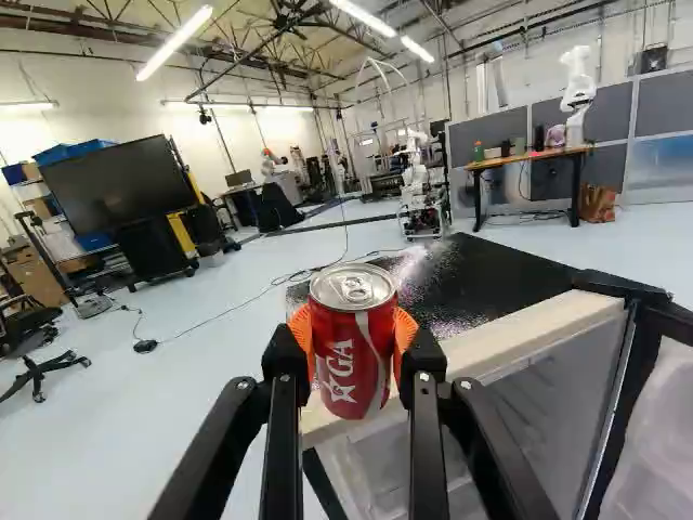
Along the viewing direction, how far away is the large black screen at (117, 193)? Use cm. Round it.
Its depth is about 301 centimeters.
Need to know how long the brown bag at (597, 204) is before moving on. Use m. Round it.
0.36 meters or so.
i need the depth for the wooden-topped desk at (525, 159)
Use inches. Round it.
The camera is 96 inches from the wooden-topped desk at (525, 159).
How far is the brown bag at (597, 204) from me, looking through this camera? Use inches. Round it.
The depth is 93 inches.
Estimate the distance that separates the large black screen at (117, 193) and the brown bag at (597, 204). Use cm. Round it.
Straight line: 513 centimeters.
